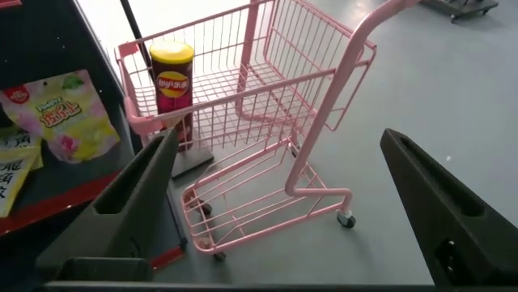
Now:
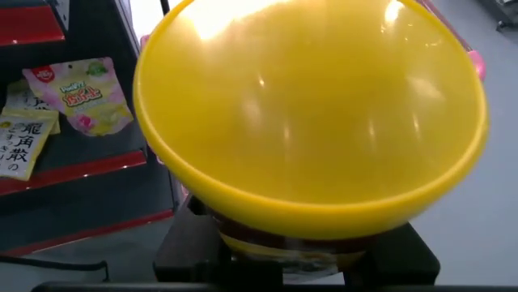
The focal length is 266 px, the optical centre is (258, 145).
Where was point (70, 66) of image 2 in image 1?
[44, 84]
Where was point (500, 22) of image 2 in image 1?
[452, 15]
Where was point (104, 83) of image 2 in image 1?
[81, 96]
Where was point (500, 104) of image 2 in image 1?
[484, 78]
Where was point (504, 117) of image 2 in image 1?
[493, 88]
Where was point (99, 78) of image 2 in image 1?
[77, 90]
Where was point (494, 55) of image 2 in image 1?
[459, 42]
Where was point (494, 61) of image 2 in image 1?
[461, 46]
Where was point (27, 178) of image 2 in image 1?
[5, 215]
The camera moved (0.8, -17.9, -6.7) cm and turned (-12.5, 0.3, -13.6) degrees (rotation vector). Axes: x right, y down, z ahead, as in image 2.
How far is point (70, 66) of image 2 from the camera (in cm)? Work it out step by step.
In image 1: (44, 84)
Lens distortion: small
With the camera's turn undone = (44, 84) rotated by (12.5, -0.3, 13.6) degrees = (49, -38)
Shift in y = -38 − 66 = -104 px
Pixels from centre = -38 − 145 = -183 px
Depth = (focal length × move down − pixels from centre × move ahead) / shift = (266 × (-17.9) − (-183) × (-6.7)) / (-104) = (-4761.4 − 1226.1) / (-104) = -5987.5 / (-104) = 57.6 cm
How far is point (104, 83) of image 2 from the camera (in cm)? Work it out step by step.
In image 1: (81, 96)
Lens distortion: small
With the camera's turn undone = (81, 96) rotated by (12.5, -0.3, 13.6) degrees = (89, -13)
Shift in y = -13 − 83 = -96 px
Pixels from centre = -13 − 145 = -158 px
Depth = (focal length × move down − pixels from centre × move ahead) / shift = (266 × (-17.9) − (-158) × (-6.7)) / (-96) = (-4761.4 − 1058.6) / (-96) = -5820 / (-96) = 60.6 cm
